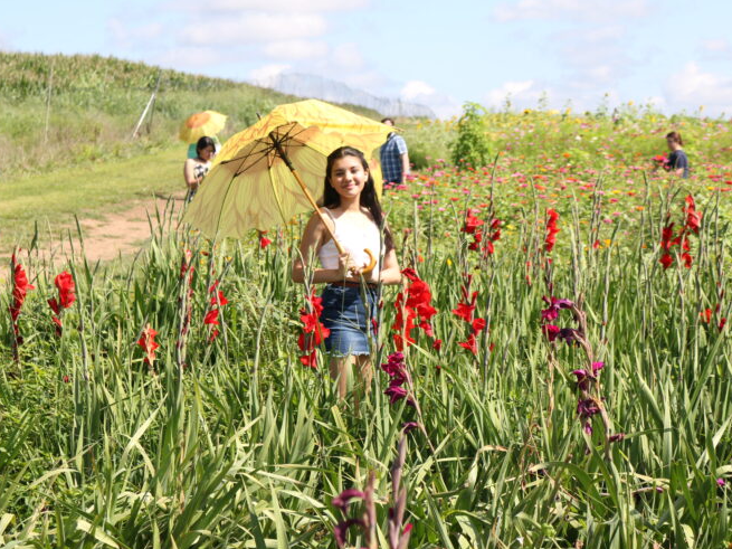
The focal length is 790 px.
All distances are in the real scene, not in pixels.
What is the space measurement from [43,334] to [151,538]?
101 inches

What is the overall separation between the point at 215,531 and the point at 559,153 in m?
13.6

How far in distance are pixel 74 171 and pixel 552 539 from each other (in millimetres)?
17722

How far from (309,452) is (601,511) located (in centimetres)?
89

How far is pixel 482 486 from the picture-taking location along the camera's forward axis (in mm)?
2296

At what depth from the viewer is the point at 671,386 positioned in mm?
2720

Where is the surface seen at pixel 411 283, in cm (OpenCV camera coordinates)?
(16, 3, 279)

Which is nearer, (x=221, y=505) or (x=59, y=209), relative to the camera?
(x=221, y=505)

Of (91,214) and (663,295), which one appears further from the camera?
(91,214)

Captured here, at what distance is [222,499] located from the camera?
216cm

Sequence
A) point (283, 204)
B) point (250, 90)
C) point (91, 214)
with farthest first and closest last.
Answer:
point (250, 90) → point (91, 214) → point (283, 204)

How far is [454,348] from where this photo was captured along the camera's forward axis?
10.9ft

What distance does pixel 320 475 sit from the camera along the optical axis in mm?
2636

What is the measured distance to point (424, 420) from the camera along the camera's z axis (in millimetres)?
2789

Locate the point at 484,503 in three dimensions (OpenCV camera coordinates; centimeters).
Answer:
(35, 68, 232)

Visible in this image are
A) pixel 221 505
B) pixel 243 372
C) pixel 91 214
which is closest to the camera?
pixel 221 505

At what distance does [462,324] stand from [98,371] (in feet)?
4.92

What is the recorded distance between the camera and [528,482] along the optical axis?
245 centimetres

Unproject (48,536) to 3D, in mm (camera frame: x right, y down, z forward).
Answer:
(-938, 773, 2322)

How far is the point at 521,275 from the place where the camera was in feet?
13.4

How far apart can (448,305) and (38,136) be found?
1823cm

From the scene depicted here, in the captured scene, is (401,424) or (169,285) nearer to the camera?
(401,424)

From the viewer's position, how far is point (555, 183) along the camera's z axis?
34.0 ft
